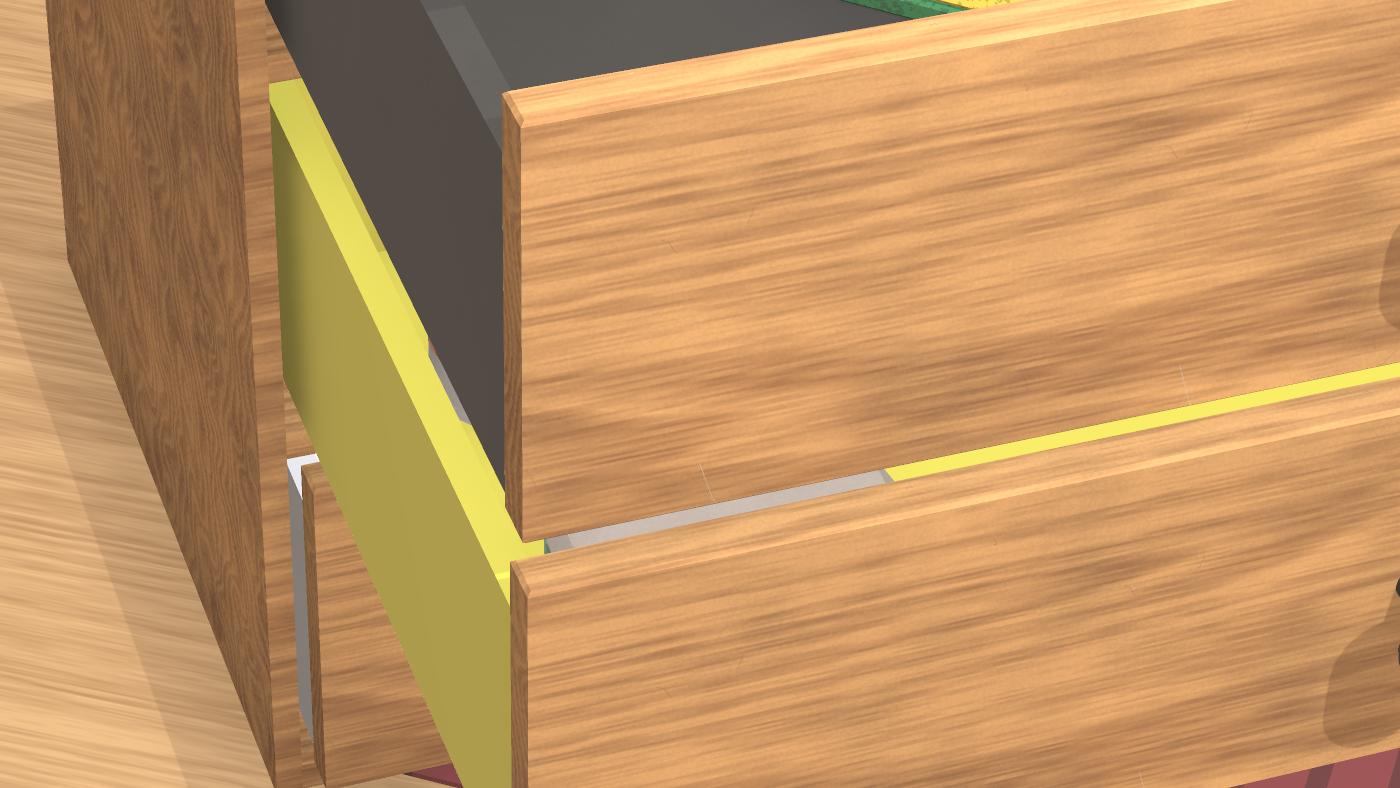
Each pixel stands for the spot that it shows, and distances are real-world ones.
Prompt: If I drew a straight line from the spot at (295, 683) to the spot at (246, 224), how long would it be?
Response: I get 15.0 cm.

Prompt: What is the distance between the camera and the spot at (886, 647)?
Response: About 91.1 cm.

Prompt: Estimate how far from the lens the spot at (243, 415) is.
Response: I'd say 108.2 cm.

